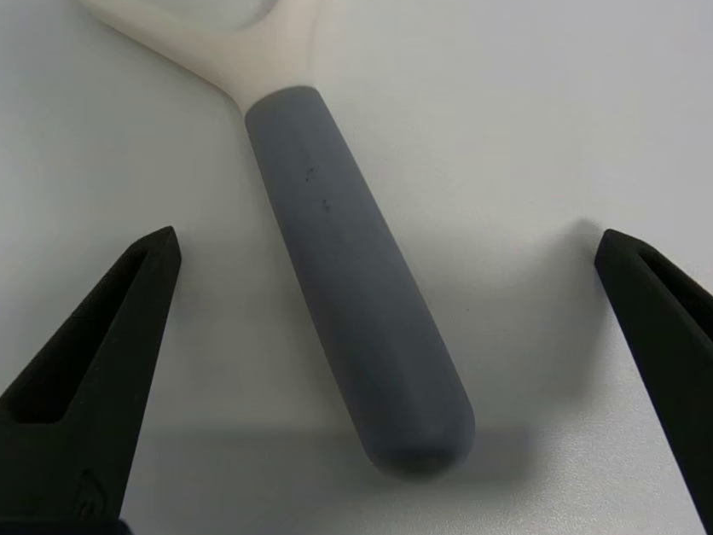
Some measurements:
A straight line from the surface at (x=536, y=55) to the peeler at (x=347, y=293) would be 0.078 m long.
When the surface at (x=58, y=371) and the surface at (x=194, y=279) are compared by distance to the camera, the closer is the surface at (x=58, y=371).
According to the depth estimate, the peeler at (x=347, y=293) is 0.113 m from the camera.
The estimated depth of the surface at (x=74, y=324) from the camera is 0.088 m.
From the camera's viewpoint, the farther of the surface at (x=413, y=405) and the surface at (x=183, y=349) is the surface at (x=183, y=349).
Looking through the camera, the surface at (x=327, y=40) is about 0.136 m away.
